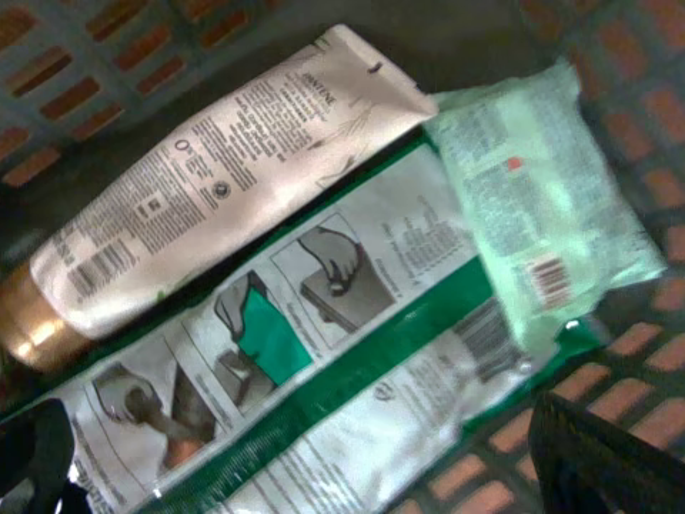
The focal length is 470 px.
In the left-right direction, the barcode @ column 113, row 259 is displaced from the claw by 8.0 cm to the left.
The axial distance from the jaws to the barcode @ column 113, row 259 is 10.4 cm.
